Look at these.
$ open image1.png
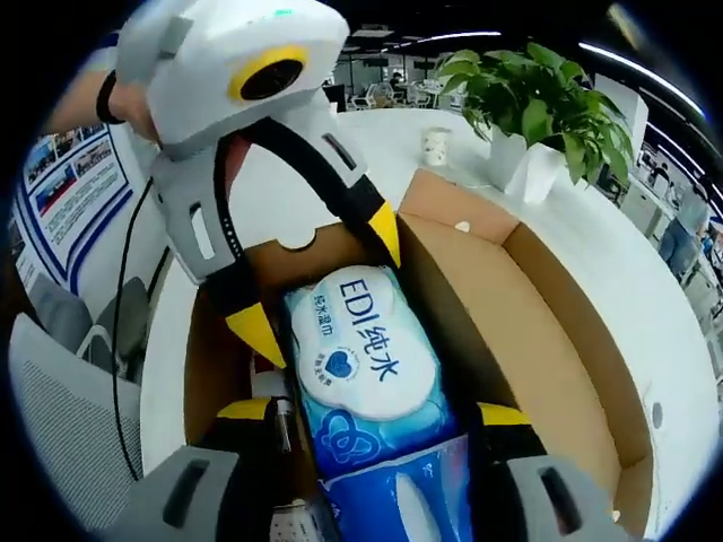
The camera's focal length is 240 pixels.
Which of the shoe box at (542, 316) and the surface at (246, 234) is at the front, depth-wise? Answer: The shoe box at (542, 316)
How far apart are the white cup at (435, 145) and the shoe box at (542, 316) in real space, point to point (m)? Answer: About 0.405 m
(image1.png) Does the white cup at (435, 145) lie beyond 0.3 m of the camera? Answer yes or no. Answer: Yes
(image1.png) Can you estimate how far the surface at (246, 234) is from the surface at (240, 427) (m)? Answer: About 0.313 m
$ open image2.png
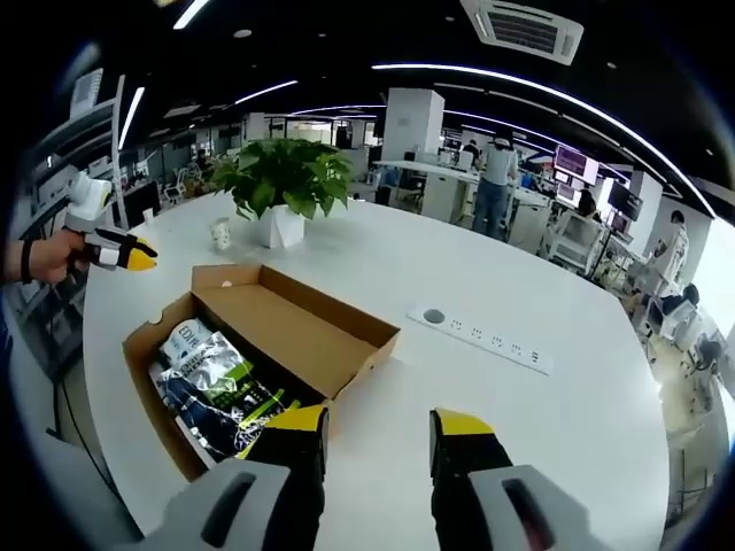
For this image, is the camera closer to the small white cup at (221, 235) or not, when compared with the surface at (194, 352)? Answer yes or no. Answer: No
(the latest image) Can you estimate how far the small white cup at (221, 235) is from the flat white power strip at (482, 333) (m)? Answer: About 0.707 m
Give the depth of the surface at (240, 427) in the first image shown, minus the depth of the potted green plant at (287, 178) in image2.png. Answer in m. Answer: -0.426 m
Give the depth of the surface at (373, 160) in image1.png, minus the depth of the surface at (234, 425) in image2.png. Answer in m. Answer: 0.287 m
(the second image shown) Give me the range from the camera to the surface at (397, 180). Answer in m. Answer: About 3.932 m
